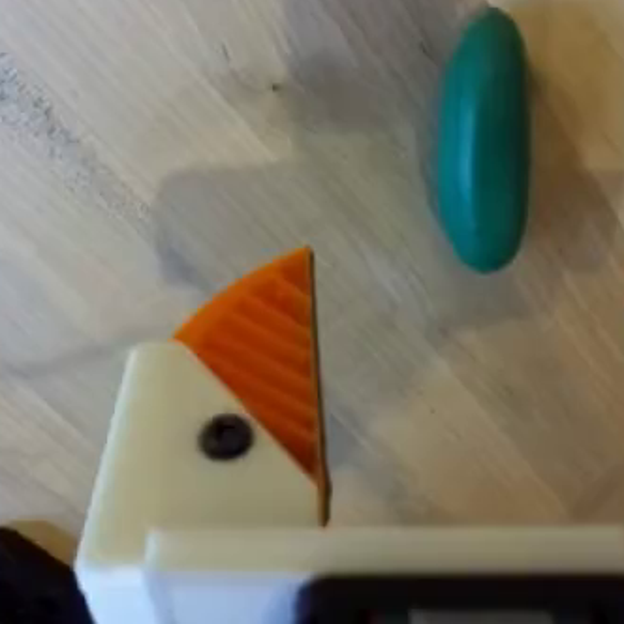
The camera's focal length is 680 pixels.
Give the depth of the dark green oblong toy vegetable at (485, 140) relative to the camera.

Roughly 22.9 cm from the viewpoint.

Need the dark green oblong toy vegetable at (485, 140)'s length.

It's 9.0 cm long.

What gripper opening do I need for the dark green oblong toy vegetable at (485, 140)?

Probably around 3.1 cm.

